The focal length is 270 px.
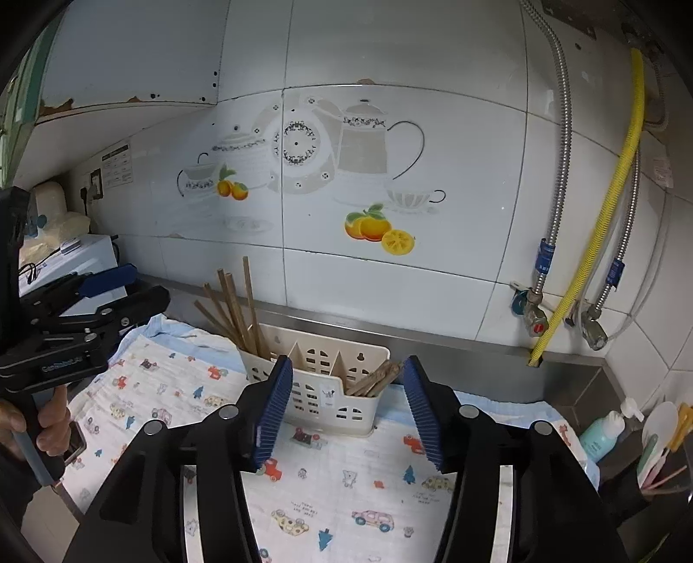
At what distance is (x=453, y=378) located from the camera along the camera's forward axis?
0.421 metres

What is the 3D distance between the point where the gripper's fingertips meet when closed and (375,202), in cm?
27.1

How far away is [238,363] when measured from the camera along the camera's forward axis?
0.481 m

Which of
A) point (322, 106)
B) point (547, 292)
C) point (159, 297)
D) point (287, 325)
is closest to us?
point (159, 297)

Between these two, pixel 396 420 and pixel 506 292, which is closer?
pixel 506 292

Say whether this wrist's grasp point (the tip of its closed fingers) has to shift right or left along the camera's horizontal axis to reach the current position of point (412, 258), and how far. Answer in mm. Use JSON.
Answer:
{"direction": "right", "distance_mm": 94}

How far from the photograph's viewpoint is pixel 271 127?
32.0cm

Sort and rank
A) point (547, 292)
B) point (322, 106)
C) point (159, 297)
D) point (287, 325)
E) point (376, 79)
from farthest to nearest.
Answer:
point (287, 325)
point (547, 292)
point (322, 106)
point (376, 79)
point (159, 297)

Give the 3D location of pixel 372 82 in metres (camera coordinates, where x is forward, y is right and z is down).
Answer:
(0.260, 0.034, -0.272)

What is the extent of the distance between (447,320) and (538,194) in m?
0.239

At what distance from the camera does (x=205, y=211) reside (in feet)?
1.366

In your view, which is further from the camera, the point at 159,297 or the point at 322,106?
the point at 322,106

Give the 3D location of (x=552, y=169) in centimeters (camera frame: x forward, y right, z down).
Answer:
(24.6, 27.7, -16.8)

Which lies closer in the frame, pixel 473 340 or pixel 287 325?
pixel 473 340

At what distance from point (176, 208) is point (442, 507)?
0.677 m

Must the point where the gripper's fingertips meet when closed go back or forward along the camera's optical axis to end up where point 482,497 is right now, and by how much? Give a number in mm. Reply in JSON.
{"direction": "back", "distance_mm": 84}

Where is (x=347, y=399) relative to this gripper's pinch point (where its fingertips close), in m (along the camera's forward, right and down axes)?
(0.188, 0.001, 0.095)

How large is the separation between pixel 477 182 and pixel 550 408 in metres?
0.418

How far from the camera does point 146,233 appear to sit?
0.485m

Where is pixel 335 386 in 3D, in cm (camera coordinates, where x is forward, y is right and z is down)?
(30.3, -1.2, 10.8)

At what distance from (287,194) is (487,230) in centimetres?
29.0

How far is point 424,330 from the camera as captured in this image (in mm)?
421

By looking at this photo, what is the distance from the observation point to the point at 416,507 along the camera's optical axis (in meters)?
0.262

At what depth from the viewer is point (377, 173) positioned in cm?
32.3

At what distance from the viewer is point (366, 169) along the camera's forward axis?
0.324 metres

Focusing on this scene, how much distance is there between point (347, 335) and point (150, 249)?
0.508m

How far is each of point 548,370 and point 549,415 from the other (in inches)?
3.40
